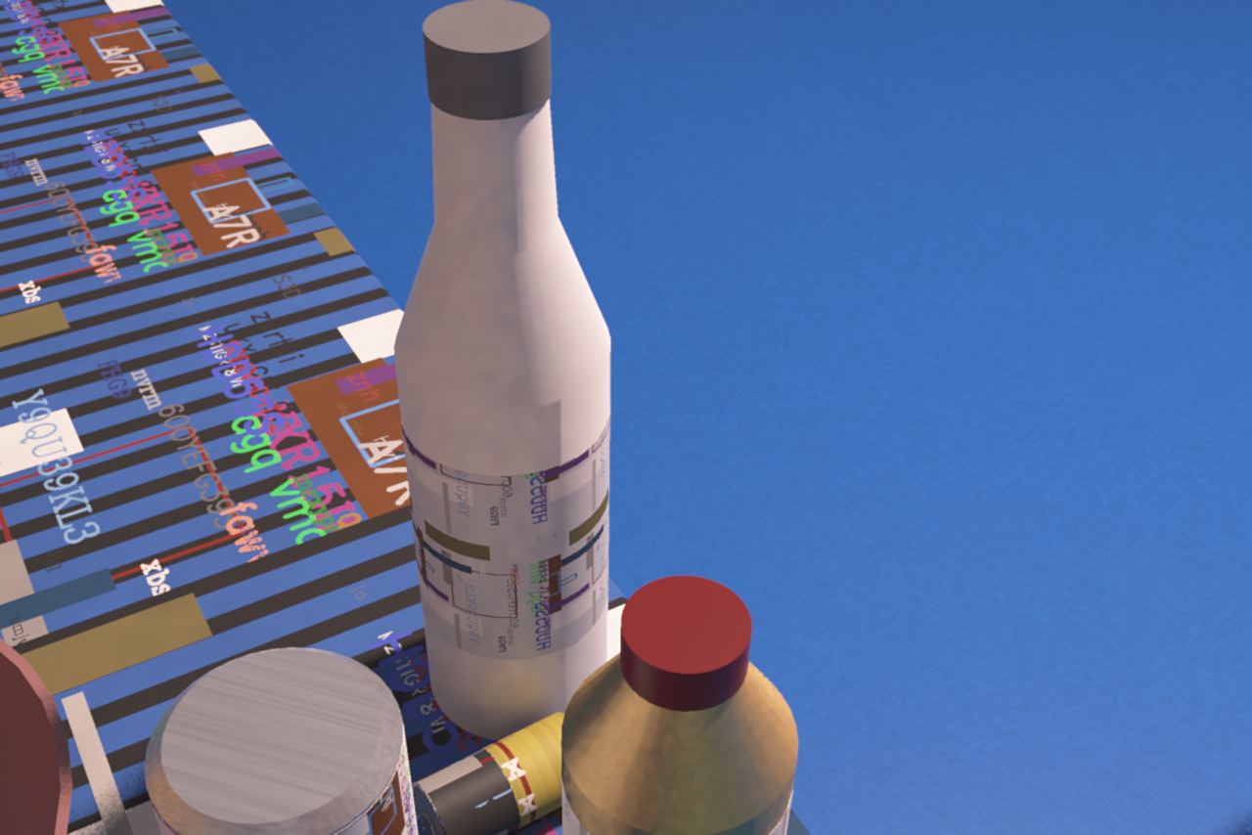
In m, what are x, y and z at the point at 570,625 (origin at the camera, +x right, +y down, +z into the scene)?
(-0.017, 0.063, 0.433)

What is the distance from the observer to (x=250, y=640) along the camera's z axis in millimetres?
490

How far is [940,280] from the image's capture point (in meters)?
2.013

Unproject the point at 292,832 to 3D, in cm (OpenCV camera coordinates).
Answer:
(-6.5, 8.1, 27.8)

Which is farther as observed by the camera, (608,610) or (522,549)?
(608,610)

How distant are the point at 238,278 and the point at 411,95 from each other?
184.3cm

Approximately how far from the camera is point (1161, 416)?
1782 mm

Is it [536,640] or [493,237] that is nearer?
[493,237]

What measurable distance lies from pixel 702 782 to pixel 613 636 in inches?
6.75

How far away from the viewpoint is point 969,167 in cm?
226.4

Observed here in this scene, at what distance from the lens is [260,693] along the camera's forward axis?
30.2cm

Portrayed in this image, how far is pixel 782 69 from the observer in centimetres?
252.7

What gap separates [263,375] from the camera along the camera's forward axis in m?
0.605

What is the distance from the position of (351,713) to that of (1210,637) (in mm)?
1384

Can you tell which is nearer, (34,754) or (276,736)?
(276,736)

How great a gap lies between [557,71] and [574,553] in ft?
7.202

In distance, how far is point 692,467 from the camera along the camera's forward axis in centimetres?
169.3
